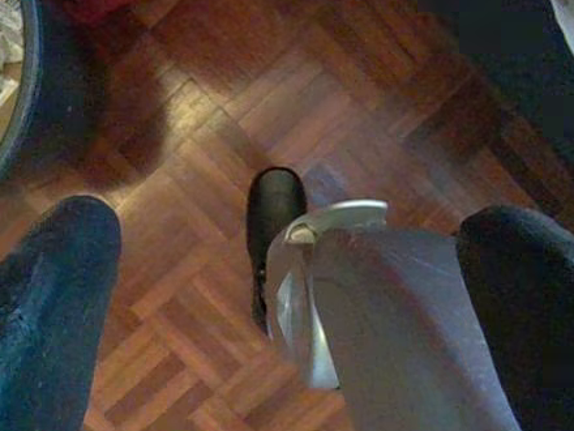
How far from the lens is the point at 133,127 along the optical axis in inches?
23.75

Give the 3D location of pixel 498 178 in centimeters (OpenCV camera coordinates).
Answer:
(25.1, -4.5, 63.7)

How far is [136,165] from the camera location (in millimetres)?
609

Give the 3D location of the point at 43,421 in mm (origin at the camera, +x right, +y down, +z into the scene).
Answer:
(-30, 25, 63)

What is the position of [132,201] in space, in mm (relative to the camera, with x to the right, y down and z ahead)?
(-184, -16, 614)

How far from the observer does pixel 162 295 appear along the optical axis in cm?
62.9

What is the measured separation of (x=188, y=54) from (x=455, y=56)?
0.312m

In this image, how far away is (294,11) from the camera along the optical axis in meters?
0.600

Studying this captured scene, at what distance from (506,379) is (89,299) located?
70 millimetres

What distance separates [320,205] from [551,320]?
55.1cm

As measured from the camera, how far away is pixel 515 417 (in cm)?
8.8

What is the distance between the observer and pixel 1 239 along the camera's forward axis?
610 mm

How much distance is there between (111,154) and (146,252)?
4.86 inches

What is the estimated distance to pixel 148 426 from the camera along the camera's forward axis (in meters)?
0.644

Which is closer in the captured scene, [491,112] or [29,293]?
[29,293]

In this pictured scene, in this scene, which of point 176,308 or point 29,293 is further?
point 176,308

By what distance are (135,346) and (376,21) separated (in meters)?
0.481

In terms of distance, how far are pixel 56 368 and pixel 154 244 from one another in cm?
57.0

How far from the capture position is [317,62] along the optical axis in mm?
608

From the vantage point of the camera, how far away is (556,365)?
0.252ft

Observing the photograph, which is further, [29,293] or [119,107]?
[119,107]
